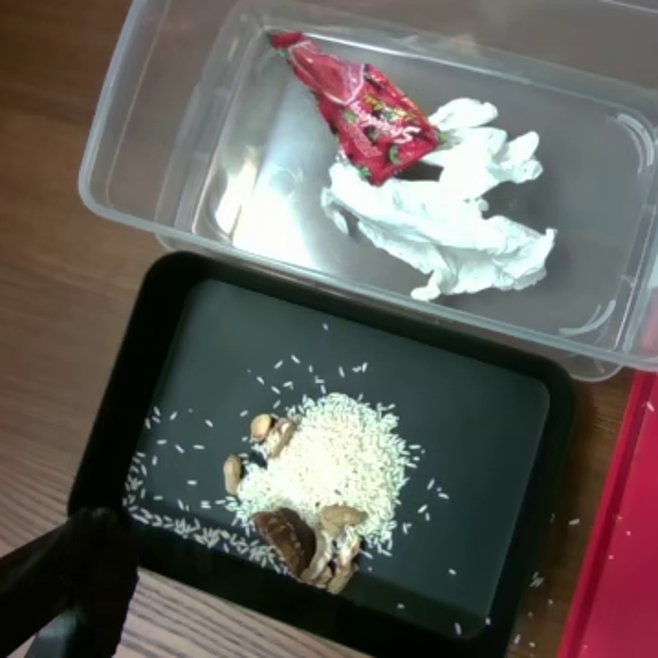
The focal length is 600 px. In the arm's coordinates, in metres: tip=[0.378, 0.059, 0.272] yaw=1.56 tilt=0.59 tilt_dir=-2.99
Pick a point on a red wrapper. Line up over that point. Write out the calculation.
Red wrapper: at (387, 136)
Going straight down, the gripper lands at: (465, 442)
Offset right in the picture ≈ -0.045 m
Offset up in the picture ≈ 0.184 m
Picture right, in the arm's axes = (cos(yaw), sin(yaw)) = (cos(1.56), sin(1.56)) = (0.011, 1.000)
Picture up, in the arm's axes = (-sin(yaw), cos(yaw)) = (-1.000, 0.011)
Move = offset right * picture right + offset up * picture up = -0.045 * (0.011, 1.000) + 0.184 * (-1.000, 0.011) = (-0.184, -0.043) m
Goal = tip + move = (0.378, 0.059) + (-0.184, -0.043) = (0.194, 0.016) m
Distance to move = sqrt((-0.184)^2 + (-0.043)^2) = 0.189 m
Lined up before moving (within 0.02 m)? 0.189 >= 0.02, so no
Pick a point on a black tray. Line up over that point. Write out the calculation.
Black tray: at (224, 321)
Going straight down, the gripper lands at: (465, 442)
Offset right in the picture ≈ -0.158 m
Offset up in the picture ≈ 0.076 m
Picture right, in the arm's axes = (cos(yaw), sin(yaw)) = (cos(1.56), sin(1.56)) = (0.011, 1.000)
Picture up, in the arm's axes = (-sin(yaw), cos(yaw)) = (-1.000, 0.011)
Move = offset right * picture right + offset up * picture up = -0.158 * (0.011, 1.000) + 0.076 * (-1.000, 0.011) = (-0.078, -0.157) m
Goal = tip + move = (0.378, 0.059) + (-0.078, -0.157) = (0.300, -0.098) m
Distance to move = sqrt((-0.078)^2 + (-0.157)^2) = 0.175 m
Lined up before moving (within 0.02 m)? 0.175 >= 0.02, so no
